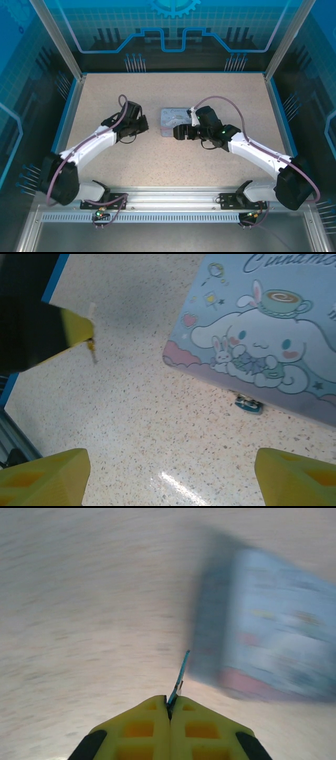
**How far in front of the tool tip does the padlock near (x=248, y=404) sit along the gripper's pointing direction, ignoring sideways offset?
A: 0.093 m
B: 0.044 m**
A

**Is the padlock near (x=248, y=404) located on the left relative to the gripper in this image?
A: No
B: Yes**
A

